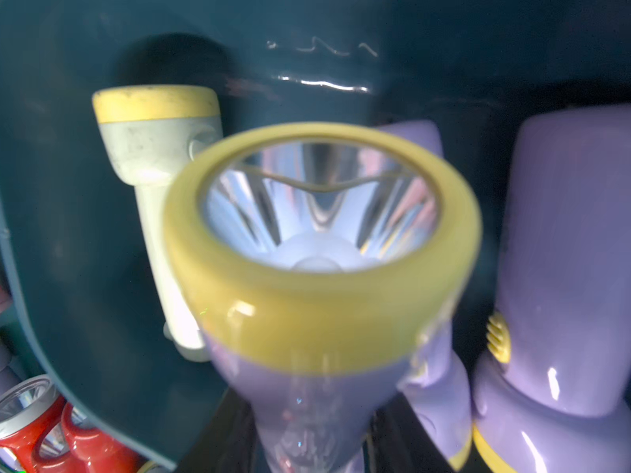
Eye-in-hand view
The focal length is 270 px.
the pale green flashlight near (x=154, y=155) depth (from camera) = 0.09 m
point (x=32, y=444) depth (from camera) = 0.21 m
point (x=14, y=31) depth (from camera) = 0.07 m
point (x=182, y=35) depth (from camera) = 0.10 m
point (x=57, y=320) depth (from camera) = 0.11 m
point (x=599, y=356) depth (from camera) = 0.08 m
